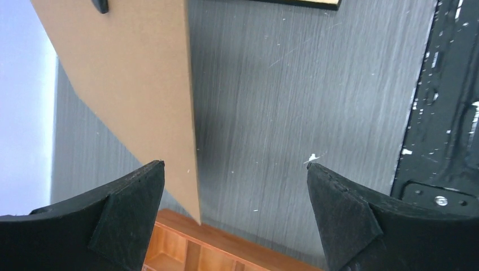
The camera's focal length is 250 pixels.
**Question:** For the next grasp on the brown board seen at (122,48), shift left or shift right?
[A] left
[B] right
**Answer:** A

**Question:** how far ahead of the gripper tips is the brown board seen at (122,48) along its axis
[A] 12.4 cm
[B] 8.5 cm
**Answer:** A

